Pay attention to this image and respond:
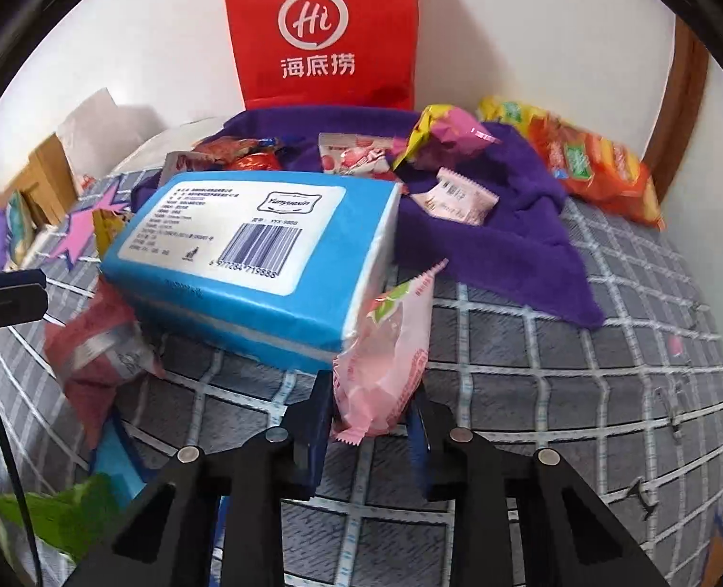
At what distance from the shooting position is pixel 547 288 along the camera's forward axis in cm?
14.6

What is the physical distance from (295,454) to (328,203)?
9.8 centimetres

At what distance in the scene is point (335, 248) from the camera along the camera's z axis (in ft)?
0.348

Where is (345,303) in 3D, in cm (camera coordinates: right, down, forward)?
(-0.5, 0.3, 9.3)

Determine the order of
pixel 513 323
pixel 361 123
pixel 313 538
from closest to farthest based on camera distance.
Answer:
pixel 313 538
pixel 513 323
pixel 361 123

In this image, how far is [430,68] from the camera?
0.335 meters

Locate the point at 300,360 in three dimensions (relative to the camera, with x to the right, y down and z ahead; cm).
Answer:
(-2.6, 2.8, 11.8)

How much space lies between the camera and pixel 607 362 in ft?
0.420

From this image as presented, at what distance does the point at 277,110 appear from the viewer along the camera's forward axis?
0.306m

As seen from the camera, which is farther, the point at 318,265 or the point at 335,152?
the point at 335,152

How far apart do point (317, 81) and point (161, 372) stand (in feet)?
1.122

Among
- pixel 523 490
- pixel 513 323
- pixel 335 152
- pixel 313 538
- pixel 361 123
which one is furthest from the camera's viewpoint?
pixel 361 123

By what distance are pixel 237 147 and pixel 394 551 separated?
0.318 m

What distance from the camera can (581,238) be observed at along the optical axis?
0.198 meters

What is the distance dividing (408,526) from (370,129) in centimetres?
34.3

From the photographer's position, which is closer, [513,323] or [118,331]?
[118,331]

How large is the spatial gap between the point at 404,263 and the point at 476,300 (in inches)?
1.90

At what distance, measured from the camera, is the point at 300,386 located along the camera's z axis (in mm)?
130

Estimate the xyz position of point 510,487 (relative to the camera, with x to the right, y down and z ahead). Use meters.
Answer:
(0.041, 0.053, 0.060)

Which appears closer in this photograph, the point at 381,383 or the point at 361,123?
the point at 381,383

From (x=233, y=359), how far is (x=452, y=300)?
124 mm

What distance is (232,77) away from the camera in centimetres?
37.3

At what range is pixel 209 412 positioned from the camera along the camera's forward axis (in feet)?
0.398
